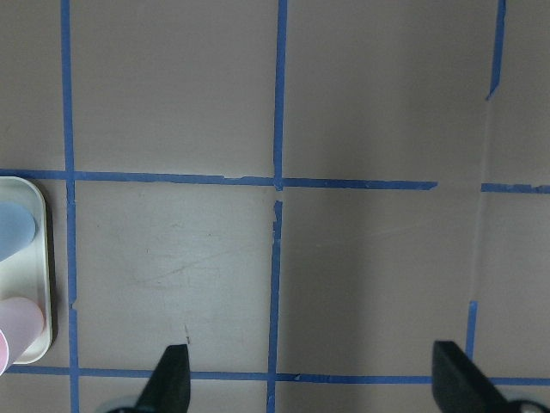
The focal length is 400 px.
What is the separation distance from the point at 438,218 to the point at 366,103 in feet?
0.529

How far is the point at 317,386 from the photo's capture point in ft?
1.625

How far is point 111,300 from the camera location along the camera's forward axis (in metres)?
0.481

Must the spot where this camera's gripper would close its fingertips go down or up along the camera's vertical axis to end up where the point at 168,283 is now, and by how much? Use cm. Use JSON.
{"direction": "down", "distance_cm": 3.5}

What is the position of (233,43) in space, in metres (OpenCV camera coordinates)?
(-0.052, -0.184, 0.450)

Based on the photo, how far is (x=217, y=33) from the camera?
1.471 ft

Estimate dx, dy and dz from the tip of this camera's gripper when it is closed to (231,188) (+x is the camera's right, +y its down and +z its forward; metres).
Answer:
(-0.067, -0.080, 0.307)

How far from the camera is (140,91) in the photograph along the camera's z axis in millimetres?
455

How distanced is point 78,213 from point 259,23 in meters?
0.304

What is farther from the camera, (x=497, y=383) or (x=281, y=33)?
(x=497, y=383)

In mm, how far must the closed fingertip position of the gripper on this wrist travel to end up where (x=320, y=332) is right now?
344

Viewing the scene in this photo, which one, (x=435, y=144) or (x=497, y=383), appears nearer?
(x=435, y=144)

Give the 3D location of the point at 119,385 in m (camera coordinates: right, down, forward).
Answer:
(-0.198, 0.223, 0.493)

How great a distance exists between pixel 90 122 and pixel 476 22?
0.455 m

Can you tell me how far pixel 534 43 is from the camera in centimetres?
45.2

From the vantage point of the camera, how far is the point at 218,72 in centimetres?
45.3

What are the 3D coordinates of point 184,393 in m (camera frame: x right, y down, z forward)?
(-0.033, 0.065, 0.138)

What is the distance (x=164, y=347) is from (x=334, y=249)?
24.0 centimetres

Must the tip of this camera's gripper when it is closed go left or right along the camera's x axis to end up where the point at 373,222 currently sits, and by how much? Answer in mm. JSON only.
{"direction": "right", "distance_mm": 101}

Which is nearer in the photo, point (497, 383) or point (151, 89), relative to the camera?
point (151, 89)

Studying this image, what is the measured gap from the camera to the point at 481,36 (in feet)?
1.480

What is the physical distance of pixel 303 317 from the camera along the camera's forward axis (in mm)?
486

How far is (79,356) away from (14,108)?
30.5cm

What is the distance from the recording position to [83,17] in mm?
445

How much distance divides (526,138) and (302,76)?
0.272 m
